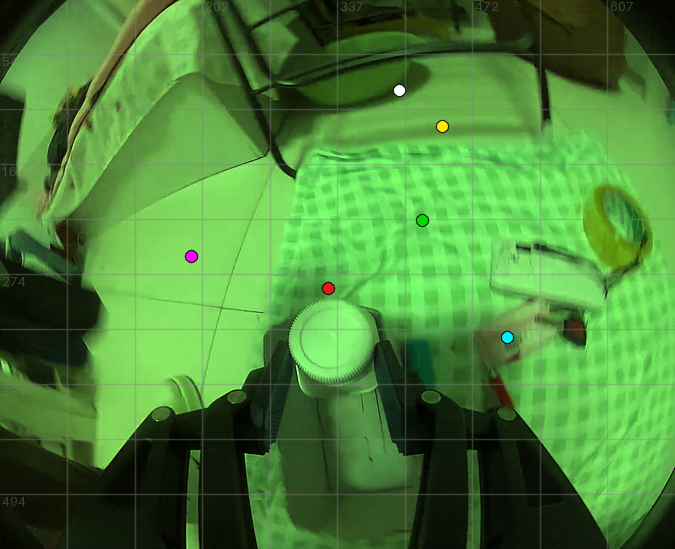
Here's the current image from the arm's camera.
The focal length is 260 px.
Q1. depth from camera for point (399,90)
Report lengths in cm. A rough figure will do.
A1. 47

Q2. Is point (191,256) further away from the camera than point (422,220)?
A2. yes

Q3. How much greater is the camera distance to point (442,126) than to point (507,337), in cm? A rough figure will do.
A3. 17

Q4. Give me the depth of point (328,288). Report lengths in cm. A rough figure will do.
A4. 32

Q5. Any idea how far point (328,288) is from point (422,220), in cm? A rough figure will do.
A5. 15

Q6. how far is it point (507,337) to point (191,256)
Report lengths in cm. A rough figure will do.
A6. 54

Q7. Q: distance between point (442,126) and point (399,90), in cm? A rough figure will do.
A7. 20

